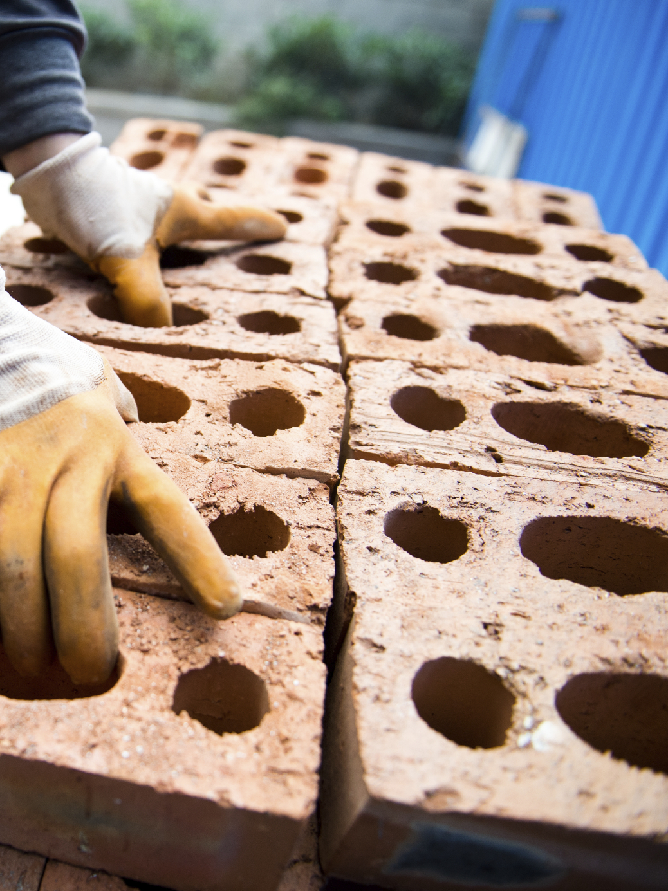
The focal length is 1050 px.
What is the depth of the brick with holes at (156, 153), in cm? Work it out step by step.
Opposite edges: (122, 128), (192, 156)
Physical span ≈ 6.1 cm
Span in pixels = √((192 − 122)² + (156 − 128)²) = 75 px
Depth = focal length × physical span / span in pixels = 1050 × 6.1 / 75 = 85.4 cm
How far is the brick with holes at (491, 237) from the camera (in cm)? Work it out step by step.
Opposite edges: (337, 231), (645, 260)
Physical span ≈ 21.2 cm
Span in pixels = √((645 − 337)² + (260 − 231)²) = 309 px
Depth = focal length × physical span / span in pixels = 1050 × 21.2 / 309 = 72.0 cm
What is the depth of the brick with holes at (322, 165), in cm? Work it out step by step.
Opposite edges: (280, 145), (358, 159)
Physical span ≈ 6.4 cm
Span in pixels = √((358 − 280)² + (159 − 145)²) = 79 px
Depth = focal length × physical span / span in pixels = 1050 × 6.4 / 79 = 85.1 cm
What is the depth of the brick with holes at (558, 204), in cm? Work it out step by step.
Opposite edges: (514, 198), (598, 211)
Physical span ≈ 6.6 cm
Span in pixels = √((598 − 514)² + (211 − 198)²) = 85 px
Depth = focal length × physical span / span in pixels = 1050 × 6.6 / 85 = 81.5 cm
